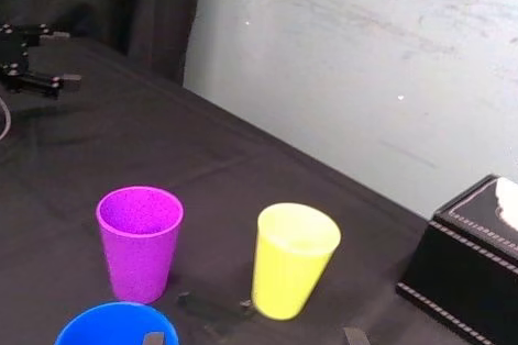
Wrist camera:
Operator: What's the camera's distance to the black tissue box (cm)?
Robot: Estimated at 33 centimetres.
Operator: depth from camera for the yellow-green cup at (299, 238)
Give it in cm.
Robot: Close to 36 centimetres.
Operator: What is the distance between the camera and the purple cup at (140, 216) (cm)?
Robot: Close to 36 centimetres.
Operator: What is the true length of the yellow-green cup at (299, 238), not its size in pixels (cm)?
Robot: Around 9 centimetres, longest side.
